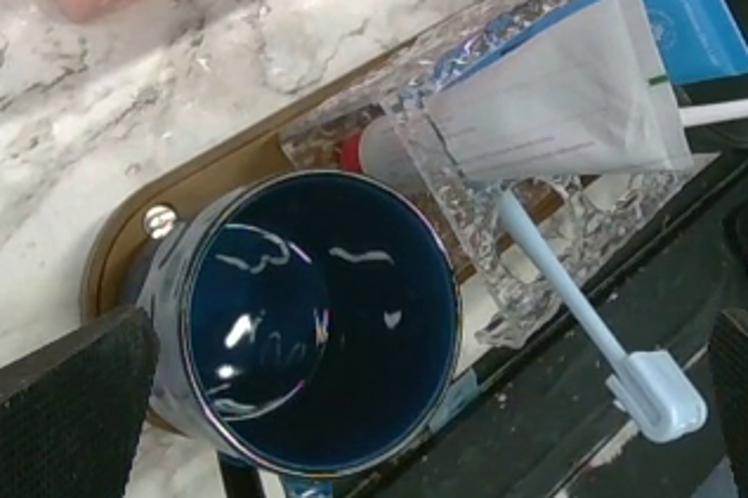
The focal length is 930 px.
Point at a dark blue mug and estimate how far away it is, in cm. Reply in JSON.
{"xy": [300, 305], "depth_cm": 33.8}
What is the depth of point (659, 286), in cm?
50.8
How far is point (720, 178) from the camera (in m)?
0.549
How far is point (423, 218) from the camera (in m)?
0.283
